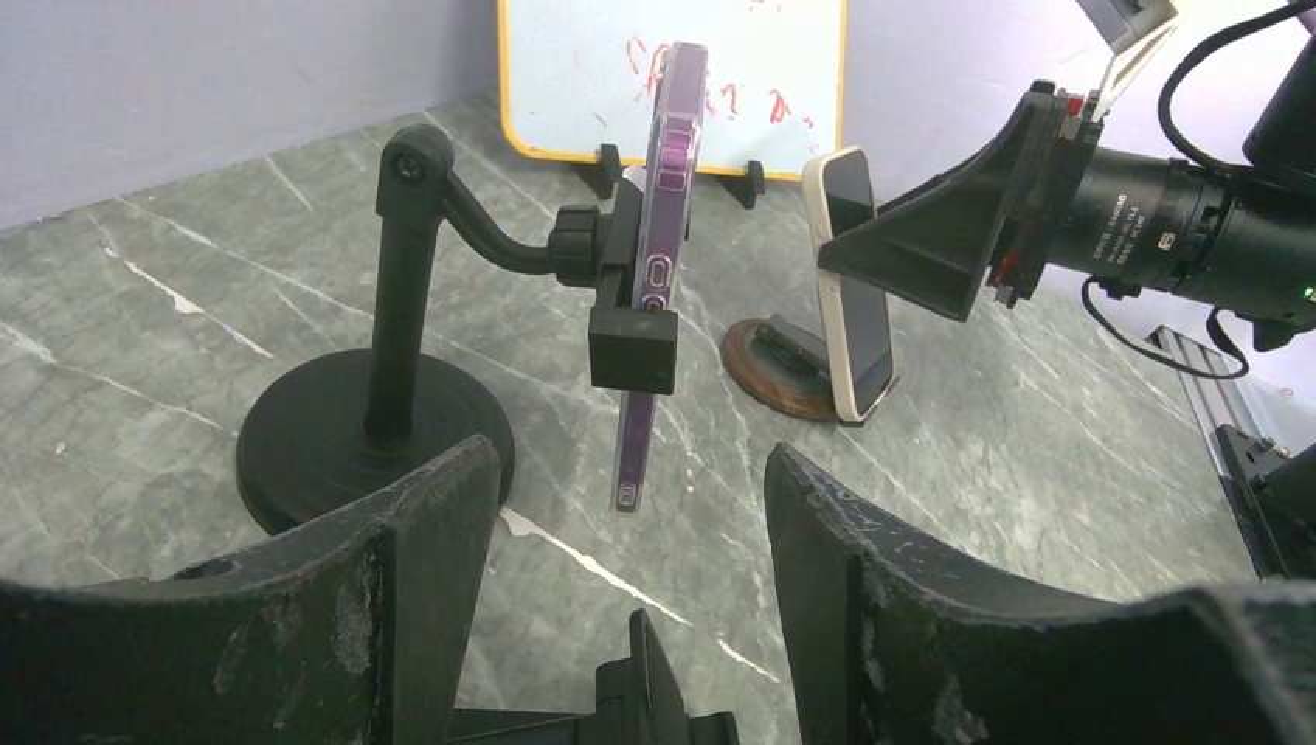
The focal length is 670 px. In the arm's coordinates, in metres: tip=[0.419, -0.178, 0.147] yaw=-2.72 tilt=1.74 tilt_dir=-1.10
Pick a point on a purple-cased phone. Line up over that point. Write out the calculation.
Purple-cased phone: at (678, 97)
Where the gripper would land: (522, 714)
Error right in the image ≈ -0.007 m (measured in the arm's xy plane; from this camera angle, the point appears right of the landing spot)
Error up in the image ≈ 0.058 m
Image right, in the arm's axes = (cos(yaw), sin(yaw)) = (cos(-2.72), sin(-2.72)) = (-0.912, -0.409)
Image up, in the arm's axes = (-sin(yaw), cos(yaw)) = (0.409, -0.912)
Move = error right × image right + error up × image up = -0.007 × (-0.912, -0.409) + 0.058 × (0.409, -0.912) = (0.030, -0.050) m
Target = tip + move = (0.419, -0.178) + (0.030, -0.050) = (0.449, -0.228) m
Distance to move = √(0.030² + (-0.050)²) = 0.058 m
Lined up before the move (within 0.02 m)? 0.058 ≥ 0.02, so no
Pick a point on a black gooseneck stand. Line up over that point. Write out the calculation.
Black gooseneck stand: at (368, 410)
Where the gripper would land: (522, 714)
Error right in the image ≈ -0.085 m
Error up in the image ≈ 0.095 m
Image right, in the arm's axes = (cos(yaw), sin(yaw)) = (cos(-2.72), sin(-2.72)) = (-0.912, -0.409)
Image up, in the arm's axes = (-sin(yaw), cos(yaw)) = (0.409, -0.912)
Move = error right × image right + error up × image up = -0.085 × (-0.912, -0.409) + 0.095 × (0.409, -0.912) = (0.116, -0.052) m
Target = tip + move = (0.419, -0.178) + (0.116, -0.052) = (0.535, -0.230) m
Distance to move = √(0.116² + (-0.052)²) = 0.127 m
Lined up before the move (within 0.02 m)? 0.127 ≥ 0.02, so no
